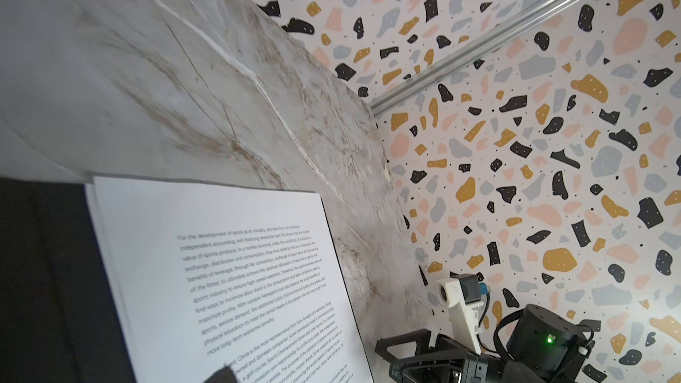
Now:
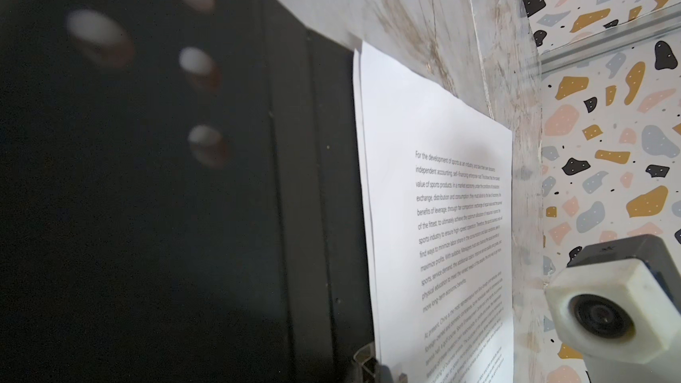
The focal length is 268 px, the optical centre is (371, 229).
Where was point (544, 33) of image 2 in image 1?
[365, 88]
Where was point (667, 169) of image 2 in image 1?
[469, 165]
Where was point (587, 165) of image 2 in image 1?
[424, 173]
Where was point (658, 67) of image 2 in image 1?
[443, 100]
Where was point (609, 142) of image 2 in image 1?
[432, 154]
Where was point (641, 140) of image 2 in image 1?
[449, 149]
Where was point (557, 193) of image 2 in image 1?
[412, 198]
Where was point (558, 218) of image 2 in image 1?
[418, 216]
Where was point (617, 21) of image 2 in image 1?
[409, 75]
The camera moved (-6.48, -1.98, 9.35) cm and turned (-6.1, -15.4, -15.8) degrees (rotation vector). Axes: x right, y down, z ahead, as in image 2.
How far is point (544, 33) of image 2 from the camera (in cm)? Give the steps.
Same point in image 1: (365, 88)
Lens distortion: small, but non-square pixels can throw off triangulation
Depth ≈ 47.9 cm
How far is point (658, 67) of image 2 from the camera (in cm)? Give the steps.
Same point in image 1: (443, 100)
Lens distortion: small, but non-square pixels can throw off triangulation
Depth ≈ 46.1 cm
